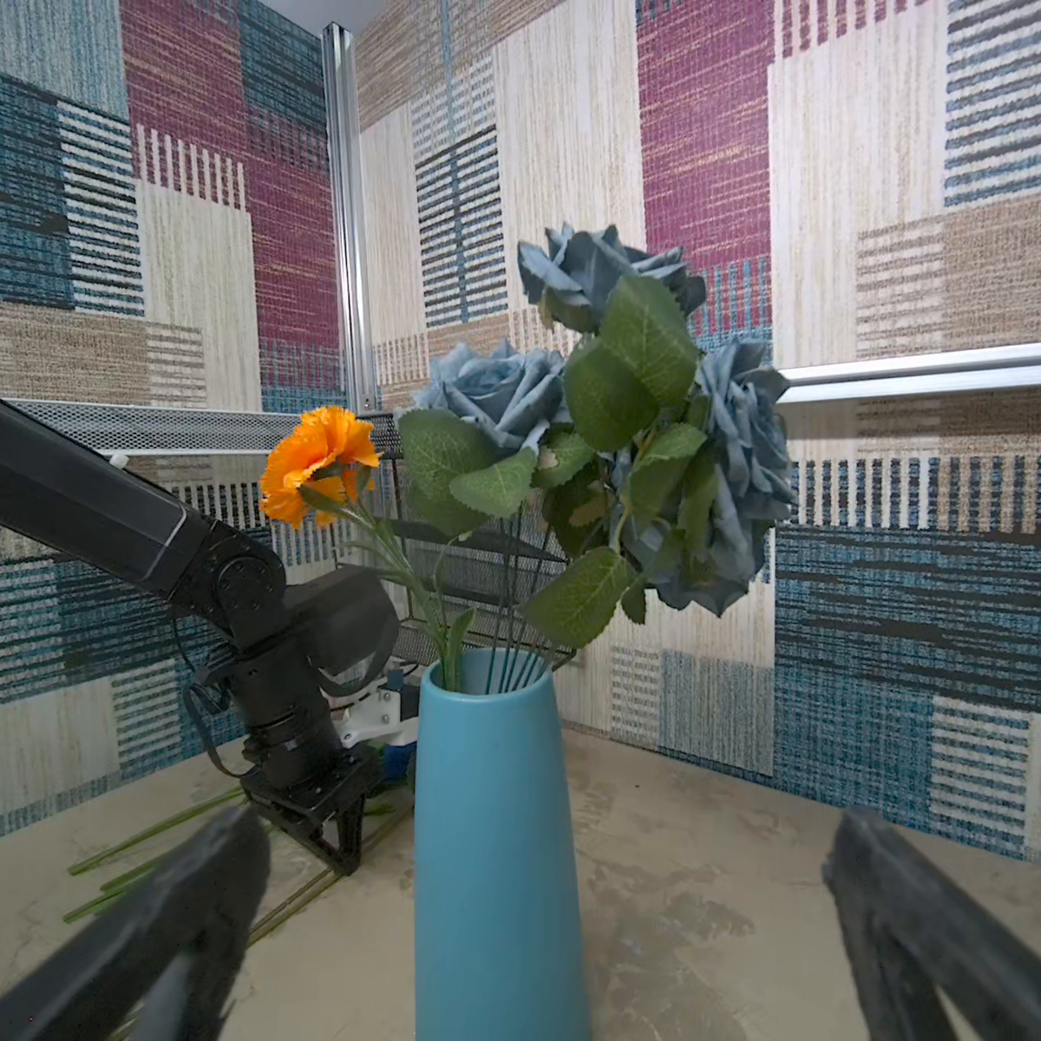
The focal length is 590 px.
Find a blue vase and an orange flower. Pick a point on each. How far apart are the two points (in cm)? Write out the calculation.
Blue vase: pixel (500, 963), depth ≈ 28.8 cm
Orange flower: pixel (327, 439), depth ≈ 35.1 cm
Difference in the image plane ≈ 27.2 cm
Depth difference = 35.1 − 28.8 = 6.3 cm
Total distance = √(difference in the image plane² + depth difference²) = √(27.2² + 6.3²) = 27.9 cm
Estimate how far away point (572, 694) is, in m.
0.777
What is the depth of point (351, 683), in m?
0.460
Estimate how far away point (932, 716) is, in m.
0.543
